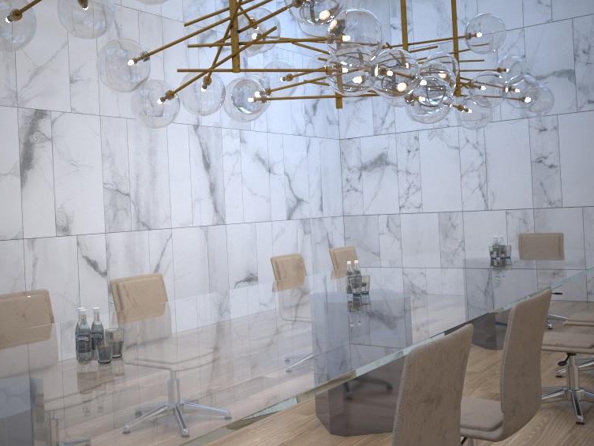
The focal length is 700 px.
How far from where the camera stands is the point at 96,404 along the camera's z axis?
2.17 metres

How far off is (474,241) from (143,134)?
201 inches

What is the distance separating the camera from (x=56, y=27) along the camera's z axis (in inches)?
270

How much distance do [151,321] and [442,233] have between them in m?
7.37

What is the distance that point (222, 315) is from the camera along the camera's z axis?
12.9 feet

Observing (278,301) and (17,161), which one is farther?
(17,161)

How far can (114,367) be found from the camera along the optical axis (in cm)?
269

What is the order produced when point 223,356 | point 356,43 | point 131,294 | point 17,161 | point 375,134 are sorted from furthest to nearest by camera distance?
point 375,134 > point 17,161 > point 131,294 > point 356,43 > point 223,356

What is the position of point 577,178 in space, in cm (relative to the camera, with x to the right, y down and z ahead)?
(371, -59, 946)

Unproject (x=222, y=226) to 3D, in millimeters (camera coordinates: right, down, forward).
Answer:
(-952, 40, 8933)

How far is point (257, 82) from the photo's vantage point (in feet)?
14.2

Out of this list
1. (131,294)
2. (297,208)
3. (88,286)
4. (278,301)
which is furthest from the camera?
(297,208)

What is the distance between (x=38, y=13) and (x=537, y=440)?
5.72 metres

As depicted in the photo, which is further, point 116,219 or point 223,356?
point 116,219

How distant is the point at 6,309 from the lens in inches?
157

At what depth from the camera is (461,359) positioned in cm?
235

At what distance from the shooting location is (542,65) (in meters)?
9.64

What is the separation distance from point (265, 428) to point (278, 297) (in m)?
0.85

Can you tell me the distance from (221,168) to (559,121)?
15.0ft

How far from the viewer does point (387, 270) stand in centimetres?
617

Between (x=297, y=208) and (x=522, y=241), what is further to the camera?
(x=297, y=208)

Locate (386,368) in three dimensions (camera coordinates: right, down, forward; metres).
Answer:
(0.55, 0.90, 4.41)

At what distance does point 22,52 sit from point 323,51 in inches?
137
